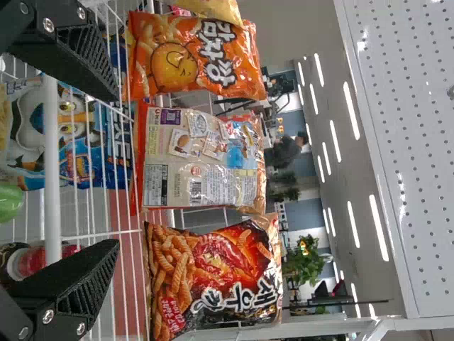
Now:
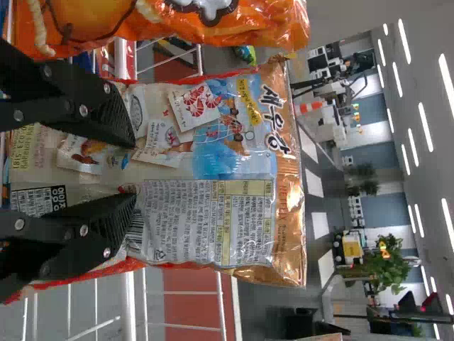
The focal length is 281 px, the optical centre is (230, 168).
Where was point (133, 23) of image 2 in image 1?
[192, 86]
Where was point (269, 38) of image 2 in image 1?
[249, 94]
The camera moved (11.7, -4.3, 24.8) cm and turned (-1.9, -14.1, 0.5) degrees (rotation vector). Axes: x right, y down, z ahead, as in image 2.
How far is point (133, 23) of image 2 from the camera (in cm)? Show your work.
Same point in image 1: (192, 86)
Lens distortion: small
With the camera's turn undone = (192, 86) rotated by (1.9, 14.1, -0.5) degrees = (261, 76)
Parallax in x = 261 - 133 = 128 px
Pixels from centre = 261 - 230 = 31 px
Depth = (focal length * move right - pixels from centre * move ahead) / parallax = (281 * 11.7 - 31 * 24.8) / 128 = (3287.7 - 768.8) / 128 = 2518.9 / 128 = 19.7 cm
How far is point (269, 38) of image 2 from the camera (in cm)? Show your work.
Same point in image 1: (249, 94)
Lens distortion: small
With the camera's turn undone = (249, 94) rotated by (1.9, 14.1, -0.5) degrees = (321, 80)
Parallax in x = 321 - 269 = 52 px
Pixels from centre = 321 - 230 = 91 px
Depth = (focal length * move right - pixels from centre * move ahead) / parallax = (281 * 11.7 - 91 * 24.8) / 52 = (3287.7 - 2256.8) / 52 = 1030.9 / 52 = 19.8 cm
